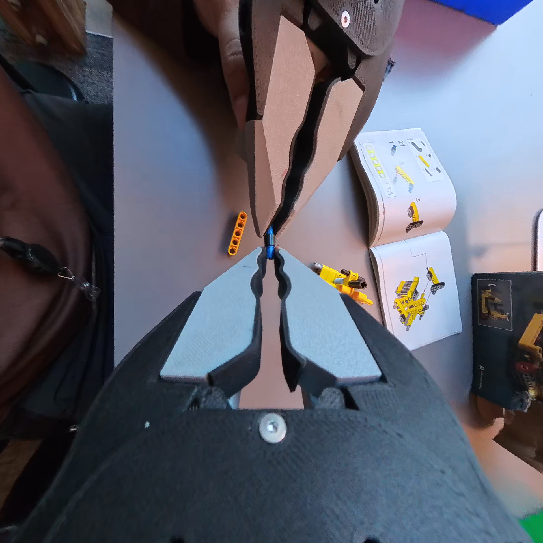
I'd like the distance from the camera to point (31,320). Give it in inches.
8.3 inches
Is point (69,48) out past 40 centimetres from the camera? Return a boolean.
true
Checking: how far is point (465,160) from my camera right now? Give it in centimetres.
27.5 centimetres
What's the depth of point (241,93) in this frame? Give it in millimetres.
129 millimetres
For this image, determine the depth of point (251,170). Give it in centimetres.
12.9 centimetres
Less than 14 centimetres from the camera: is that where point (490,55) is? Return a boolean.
false
